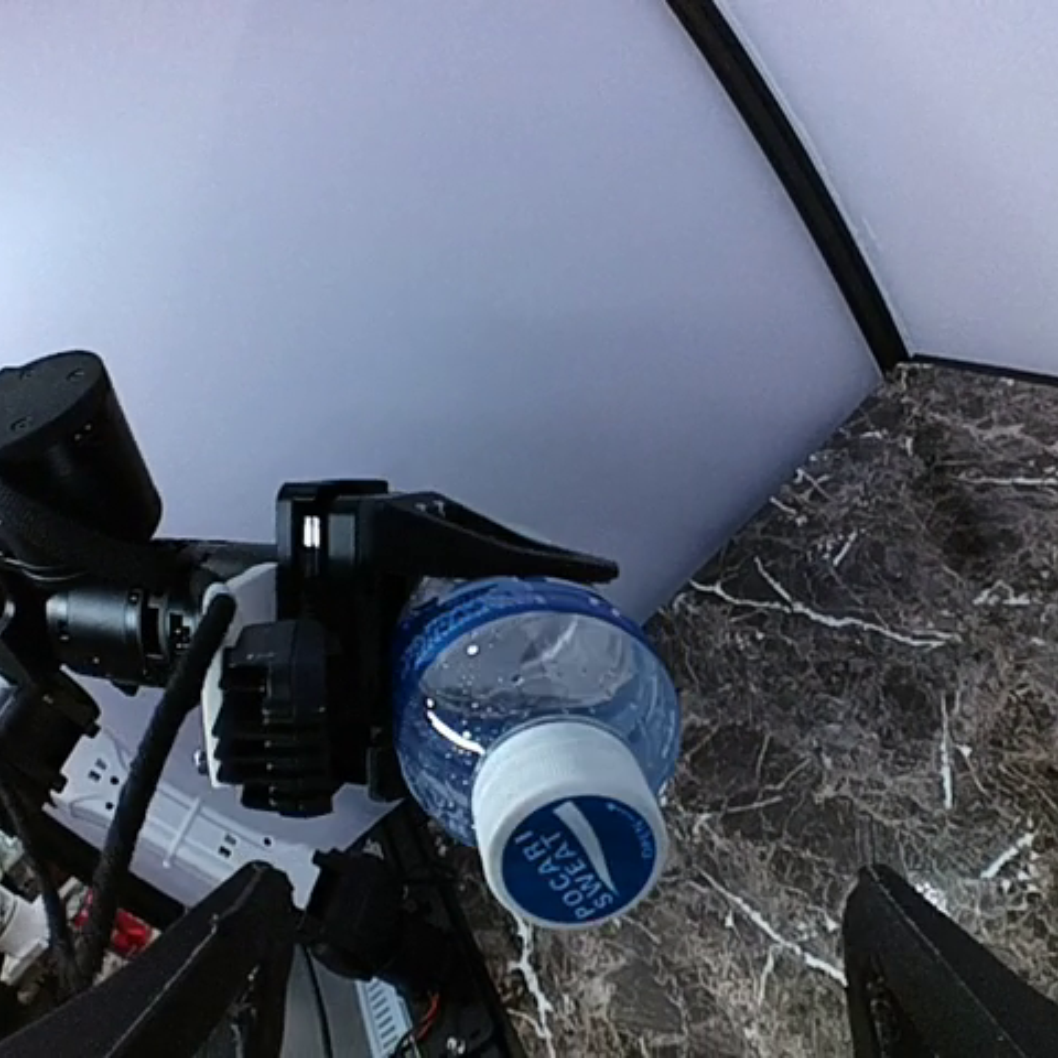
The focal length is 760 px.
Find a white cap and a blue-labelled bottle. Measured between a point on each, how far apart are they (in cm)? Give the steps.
White cap: pixel (569, 825), depth ≈ 10.8 cm
Blue-labelled bottle: pixel (534, 695), depth ≈ 15.0 cm
Offset in the image plane ≈ 1.3 cm
Depth offset = 15.0 - 10.8 = 4.2 cm
Distance = √(offset in the image plane² + depth offset²) = √(1.3² + 4.2²) = 4.4 cm
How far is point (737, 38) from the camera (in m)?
0.63
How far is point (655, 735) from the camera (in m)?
0.16
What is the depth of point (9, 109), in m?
0.43
